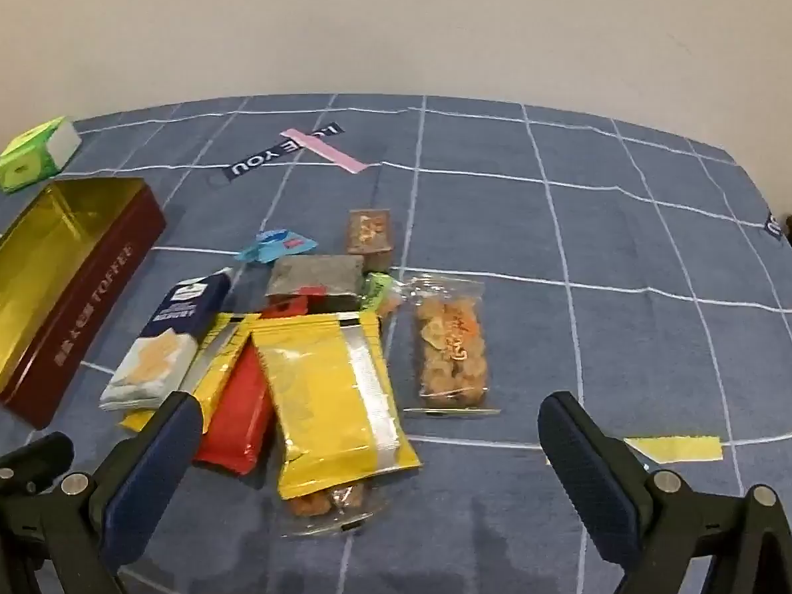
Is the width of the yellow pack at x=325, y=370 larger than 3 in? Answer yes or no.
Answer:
no
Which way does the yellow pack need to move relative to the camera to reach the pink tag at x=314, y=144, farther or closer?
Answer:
farther
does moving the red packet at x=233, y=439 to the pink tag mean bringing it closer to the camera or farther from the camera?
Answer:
farther
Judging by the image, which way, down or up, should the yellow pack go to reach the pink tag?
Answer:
up
